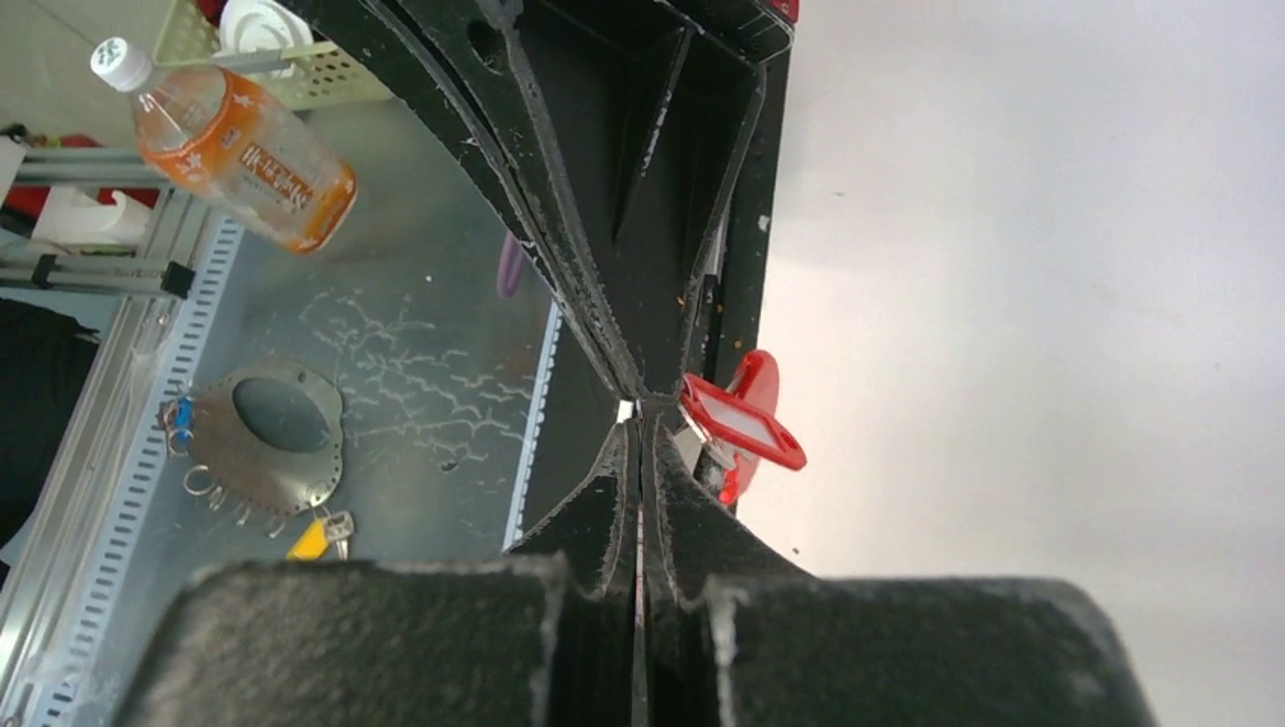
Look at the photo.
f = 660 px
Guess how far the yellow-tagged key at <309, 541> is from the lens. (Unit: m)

It's 0.506 m away.

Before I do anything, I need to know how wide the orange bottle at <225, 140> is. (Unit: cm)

My estimate is 9.2 cm.

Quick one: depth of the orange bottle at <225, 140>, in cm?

Maybe 47.0 cm.

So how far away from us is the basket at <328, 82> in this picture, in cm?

The depth is 60.8 cm.

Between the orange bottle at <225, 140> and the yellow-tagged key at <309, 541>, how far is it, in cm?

About 30.6 cm.

